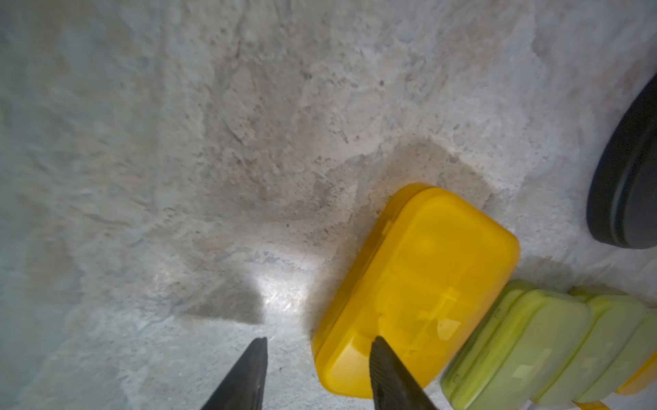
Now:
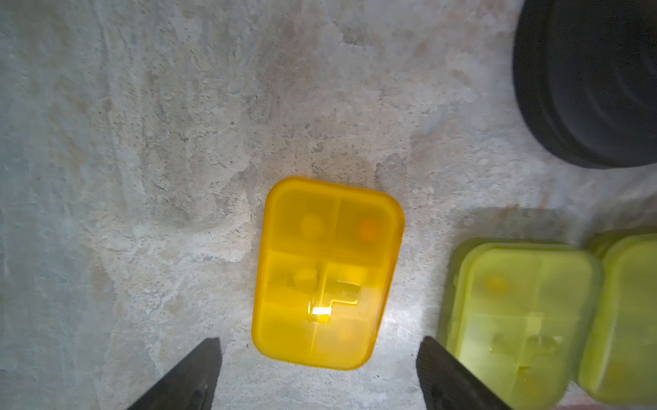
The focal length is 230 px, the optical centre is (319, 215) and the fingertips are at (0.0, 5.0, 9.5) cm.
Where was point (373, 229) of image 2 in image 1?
[486, 267]
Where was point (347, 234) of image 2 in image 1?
[464, 269]
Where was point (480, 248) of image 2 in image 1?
[535, 293]
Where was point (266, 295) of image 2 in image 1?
[360, 322]
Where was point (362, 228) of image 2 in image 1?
[478, 264]
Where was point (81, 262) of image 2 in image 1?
[11, 229]
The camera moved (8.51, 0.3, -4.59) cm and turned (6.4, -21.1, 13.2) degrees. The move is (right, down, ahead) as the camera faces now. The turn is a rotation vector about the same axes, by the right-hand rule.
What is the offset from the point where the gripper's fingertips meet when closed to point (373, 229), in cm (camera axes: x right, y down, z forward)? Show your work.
Same point in image 1: (486, 267)
Lens distortion: small
Corrected for the turn = (486, 267) rotated by (-6.4, 21.1, -13.2) degrees = (702, 254)
Shift in x = 702 − 373 = 329 px
Pixels from centre = 702 − 319 = 383 px
Depth = (focal length × move right − pixels from centre × move ahead) / shift = (230 × 8.51 − 383 × (-4.59)) / 329 = (1957.3 − (-1757.97)) / 329 = 3715.27 / 329 = 11.3 cm
Right of the camera = (x − centre x) × depth / focal length = (373 − 319) × 11.3 / 230 = 2.7 cm
Down from the camera = (y − centre y) × depth / focal length = (229 − 215) × 11.3 / 230 = 0.7 cm
Offset = (right, down, depth) − fingertips = (2.7, 0.7, 11.3) − (0.0, 5.0, 9.5) = (2.7, -4.3, 1.8) cm
If I closed now, would that point be between the fingertips? no
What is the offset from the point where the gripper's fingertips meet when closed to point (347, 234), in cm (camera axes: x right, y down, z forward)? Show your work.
Same point in image 1: (464, 269)
Lens distortion: small
Corrected for the turn = (464, 269) rotated by (-6.4, 21.1, -13.2) degrees = (655, 263)
Shift in x = 655 − 347 = 308 px
Pixels from centre = 655 − 319 = 336 px
Depth = (focal length × move right − pixels from centre × move ahead) / shift = (230 × 8.51 − 336 × (-4.59)) / 308 = (1957.3 − (-1542.24)) / 308 = 3499.54 / 308 = 11.4 cm
Right of the camera = (x − centre x) × depth / focal length = (347 − 319) × 11.4 / 230 = 1.4 cm
Down from the camera = (y − centre y) × depth / focal length = (234 − 215) × 11.4 / 230 = 0.9 cm
Offset = (right, down, depth) − fingertips = (1.4, 0.9, 11.4) − (0.0, 5.0, 9.5) = (1.4, -4.1, 1.9) cm
If I closed now, would that point be between the fingertips? no
